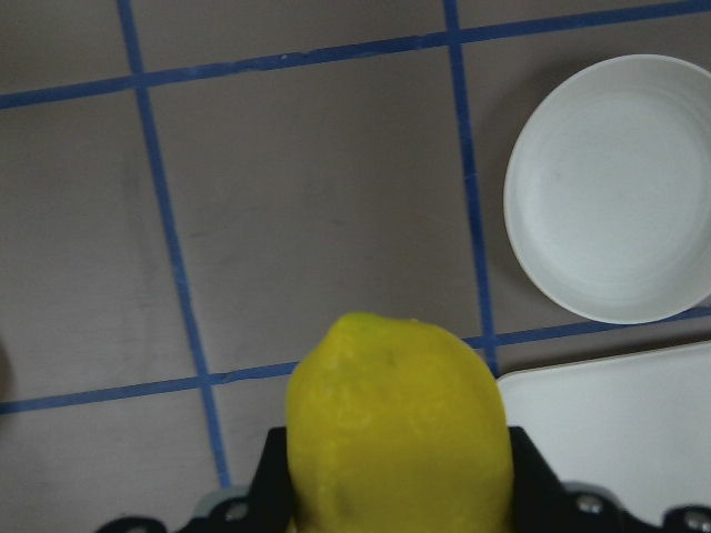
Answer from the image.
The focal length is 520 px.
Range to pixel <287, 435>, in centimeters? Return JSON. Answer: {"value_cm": 14.9}
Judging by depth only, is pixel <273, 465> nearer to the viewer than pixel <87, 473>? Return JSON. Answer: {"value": true}
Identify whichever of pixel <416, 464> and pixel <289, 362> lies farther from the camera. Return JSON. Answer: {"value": "pixel <289, 362>"}
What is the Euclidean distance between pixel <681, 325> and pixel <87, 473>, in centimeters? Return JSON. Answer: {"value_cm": 51.9}
